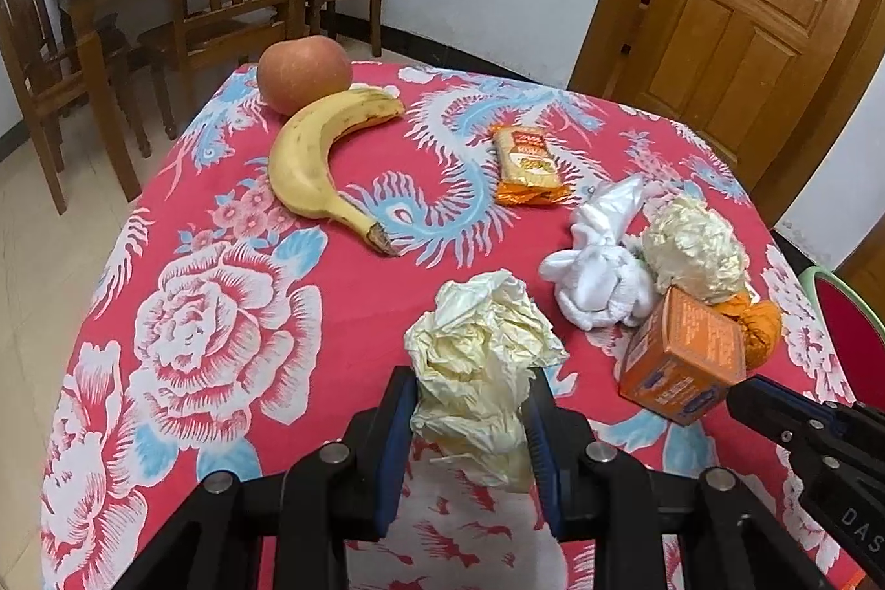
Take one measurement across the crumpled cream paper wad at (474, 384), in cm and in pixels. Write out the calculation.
True span: about 5.2 cm
Endpoints: (453, 457), (507, 271)
Apparent span = sqrt((507 - 453)^2 + (457 - 271)^2) = 194 px
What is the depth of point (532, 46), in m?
1.392
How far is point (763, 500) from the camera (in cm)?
16.1
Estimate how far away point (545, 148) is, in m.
0.285
